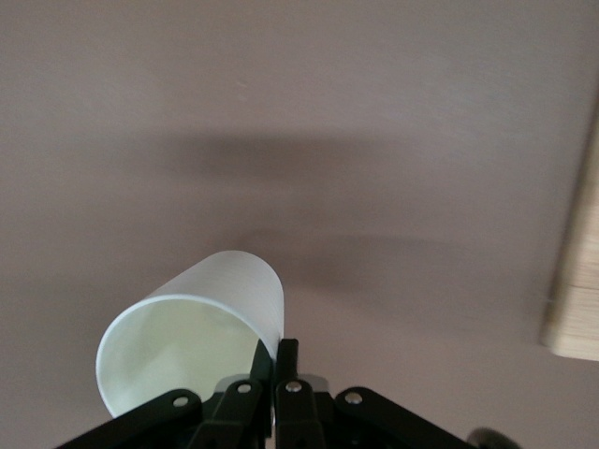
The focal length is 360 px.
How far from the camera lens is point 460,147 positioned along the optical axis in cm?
24.8

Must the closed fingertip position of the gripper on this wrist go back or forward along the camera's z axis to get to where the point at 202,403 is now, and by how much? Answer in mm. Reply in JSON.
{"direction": "back", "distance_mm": 48}

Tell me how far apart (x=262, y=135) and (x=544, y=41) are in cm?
19.2

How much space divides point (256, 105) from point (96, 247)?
18.4cm

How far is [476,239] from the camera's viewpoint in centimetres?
26.2

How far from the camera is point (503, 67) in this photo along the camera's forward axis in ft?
0.76

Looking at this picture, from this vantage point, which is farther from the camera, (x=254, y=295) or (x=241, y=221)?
(x=241, y=221)

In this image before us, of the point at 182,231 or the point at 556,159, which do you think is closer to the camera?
the point at 556,159

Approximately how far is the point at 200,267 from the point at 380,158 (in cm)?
14.6

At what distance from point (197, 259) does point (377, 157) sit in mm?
164

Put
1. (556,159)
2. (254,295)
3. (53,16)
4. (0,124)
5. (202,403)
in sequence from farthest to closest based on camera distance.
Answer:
(0,124) > (53,16) > (556,159) > (254,295) > (202,403)

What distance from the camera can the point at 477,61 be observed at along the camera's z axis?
0.23 m

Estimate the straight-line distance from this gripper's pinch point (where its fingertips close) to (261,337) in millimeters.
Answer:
28

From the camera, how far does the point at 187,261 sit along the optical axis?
299 mm

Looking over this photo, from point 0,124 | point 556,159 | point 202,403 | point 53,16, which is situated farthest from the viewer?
point 0,124

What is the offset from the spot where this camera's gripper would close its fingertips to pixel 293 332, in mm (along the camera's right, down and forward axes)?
(4, 29, 138)

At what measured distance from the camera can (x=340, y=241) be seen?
10.90 inches

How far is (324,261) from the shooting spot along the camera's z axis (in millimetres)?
283

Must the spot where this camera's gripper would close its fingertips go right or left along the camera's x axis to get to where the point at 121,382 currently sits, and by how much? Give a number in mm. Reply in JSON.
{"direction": "left", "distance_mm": 69}

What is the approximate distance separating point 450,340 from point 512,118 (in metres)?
0.17

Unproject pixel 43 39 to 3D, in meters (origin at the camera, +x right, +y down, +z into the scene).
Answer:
(-0.194, -0.140, 0.270)

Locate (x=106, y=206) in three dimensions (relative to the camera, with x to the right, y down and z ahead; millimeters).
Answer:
(-161, -16, 297)

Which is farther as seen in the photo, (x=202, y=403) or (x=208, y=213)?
(x=208, y=213)

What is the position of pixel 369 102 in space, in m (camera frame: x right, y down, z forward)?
(0.046, -0.085, 0.249)

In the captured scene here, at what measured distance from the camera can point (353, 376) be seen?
0.30 m

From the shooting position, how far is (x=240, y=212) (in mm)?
282

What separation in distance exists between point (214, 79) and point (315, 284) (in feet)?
0.56
